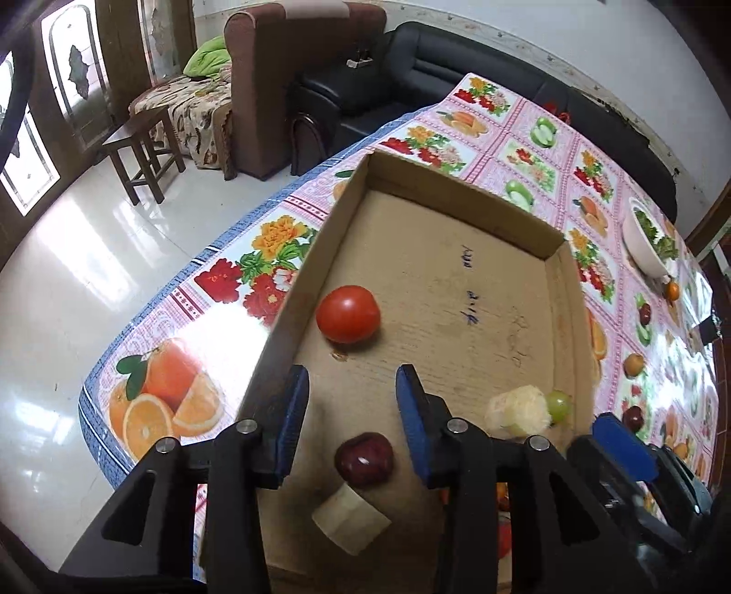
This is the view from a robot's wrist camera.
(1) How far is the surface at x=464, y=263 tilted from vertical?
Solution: 88°
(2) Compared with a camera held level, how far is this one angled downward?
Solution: 60°
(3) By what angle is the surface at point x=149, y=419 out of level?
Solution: 2°
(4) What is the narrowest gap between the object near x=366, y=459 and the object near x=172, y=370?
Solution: 9.5 cm
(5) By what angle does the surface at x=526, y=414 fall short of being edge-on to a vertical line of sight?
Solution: 86°
